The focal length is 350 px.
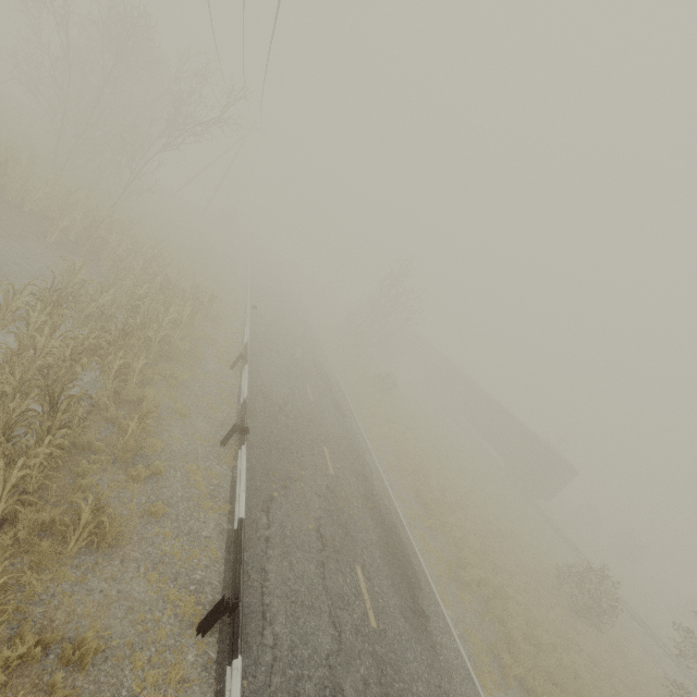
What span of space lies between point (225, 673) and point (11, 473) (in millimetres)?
4662

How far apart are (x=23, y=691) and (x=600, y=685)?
18660 mm

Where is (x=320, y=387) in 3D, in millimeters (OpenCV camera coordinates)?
(-1579, 2198, 19812)

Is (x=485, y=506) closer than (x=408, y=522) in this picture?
No

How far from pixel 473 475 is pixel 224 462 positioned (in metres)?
22.6

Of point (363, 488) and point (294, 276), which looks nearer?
point (363, 488)

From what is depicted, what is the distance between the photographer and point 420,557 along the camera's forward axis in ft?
40.9

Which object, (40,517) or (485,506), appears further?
(485,506)

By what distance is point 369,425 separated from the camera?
68.9 feet

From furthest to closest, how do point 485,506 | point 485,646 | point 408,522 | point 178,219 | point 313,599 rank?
point 178,219 → point 485,506 → point 408,522 → point 485,646 → point 313,599

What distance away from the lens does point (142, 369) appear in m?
10.4

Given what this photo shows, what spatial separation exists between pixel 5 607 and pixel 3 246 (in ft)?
40.0

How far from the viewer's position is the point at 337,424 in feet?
55.7

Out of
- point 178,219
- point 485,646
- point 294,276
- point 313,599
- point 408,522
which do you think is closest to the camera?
point 313,599

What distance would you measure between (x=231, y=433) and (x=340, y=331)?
27.2 meters

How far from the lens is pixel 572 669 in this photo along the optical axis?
13070mm

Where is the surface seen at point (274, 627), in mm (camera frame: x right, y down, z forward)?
(-1419, 5392, 6727)

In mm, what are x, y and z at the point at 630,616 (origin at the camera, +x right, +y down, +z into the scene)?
(18416, 17561, 22797)

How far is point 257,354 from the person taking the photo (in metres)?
17.7

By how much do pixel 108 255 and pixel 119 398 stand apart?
28.9ft

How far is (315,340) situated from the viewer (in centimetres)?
2864
